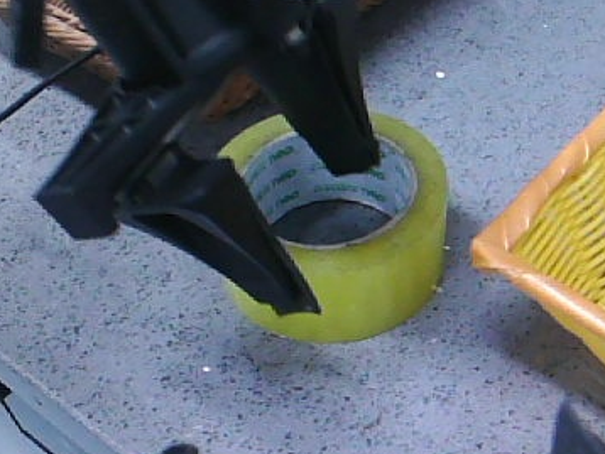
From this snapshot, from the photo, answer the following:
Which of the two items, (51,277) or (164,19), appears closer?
(164,19)

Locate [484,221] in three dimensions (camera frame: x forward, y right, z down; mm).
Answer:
(418, 92, -3)

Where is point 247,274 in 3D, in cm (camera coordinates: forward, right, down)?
(30.4, -2.0, 1.7)

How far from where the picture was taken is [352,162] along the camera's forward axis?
35.3 cm

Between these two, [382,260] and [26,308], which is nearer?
[382,260]

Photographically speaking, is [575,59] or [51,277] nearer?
[51,277]

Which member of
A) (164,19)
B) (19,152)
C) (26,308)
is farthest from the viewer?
(19,152)

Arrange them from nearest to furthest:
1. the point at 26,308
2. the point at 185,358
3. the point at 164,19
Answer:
1. the point at 164,19
2. the point at 185,358
3. the point at 26,308

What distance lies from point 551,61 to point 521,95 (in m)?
0.040

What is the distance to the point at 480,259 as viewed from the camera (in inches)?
12.16

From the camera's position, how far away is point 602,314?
287 mm

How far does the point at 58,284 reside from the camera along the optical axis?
0.412 metres

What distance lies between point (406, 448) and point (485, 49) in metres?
0.282

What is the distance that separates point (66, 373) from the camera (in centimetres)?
37.4

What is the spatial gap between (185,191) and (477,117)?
0.247 meters

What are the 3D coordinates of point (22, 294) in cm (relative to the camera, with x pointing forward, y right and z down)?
(40.9, -13.3, 3.3)

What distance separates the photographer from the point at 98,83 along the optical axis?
52.3 centimetres

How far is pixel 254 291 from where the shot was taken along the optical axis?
312mm

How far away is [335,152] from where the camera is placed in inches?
13.70

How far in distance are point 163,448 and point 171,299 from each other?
8.0cm

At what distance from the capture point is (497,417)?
0.339 meters

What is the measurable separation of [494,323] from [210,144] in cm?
19.6

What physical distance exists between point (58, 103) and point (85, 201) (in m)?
0.273
